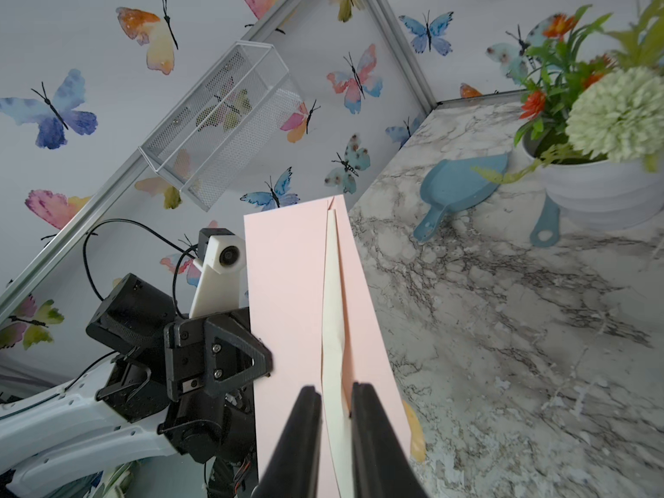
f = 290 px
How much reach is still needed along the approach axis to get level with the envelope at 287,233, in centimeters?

Roughly 14.1 cm.

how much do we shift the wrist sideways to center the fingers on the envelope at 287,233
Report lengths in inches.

1.3 in left.

